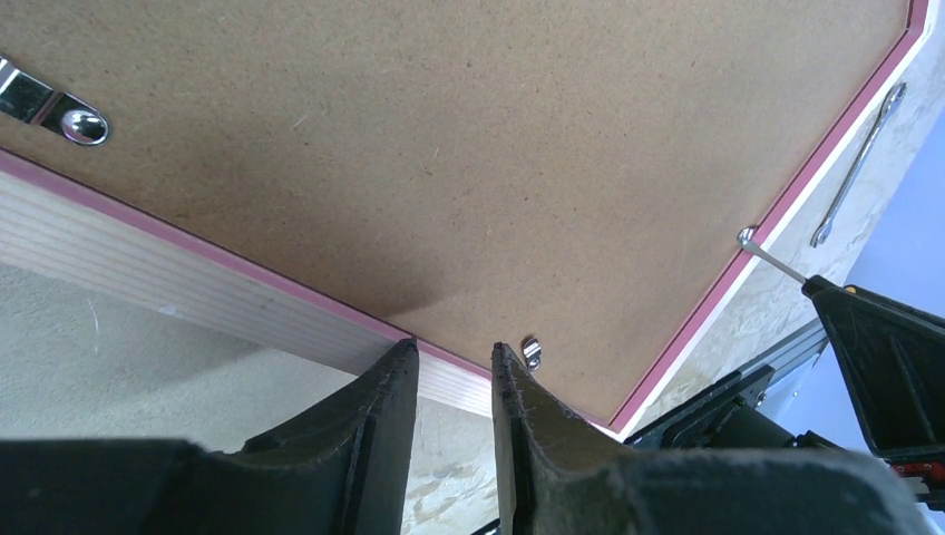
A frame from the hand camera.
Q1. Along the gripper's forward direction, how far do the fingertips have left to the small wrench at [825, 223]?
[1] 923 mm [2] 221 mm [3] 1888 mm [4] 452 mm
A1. [2]

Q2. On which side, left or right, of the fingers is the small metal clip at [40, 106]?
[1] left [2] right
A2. [1]

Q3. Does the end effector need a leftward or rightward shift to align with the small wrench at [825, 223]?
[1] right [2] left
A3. [1]

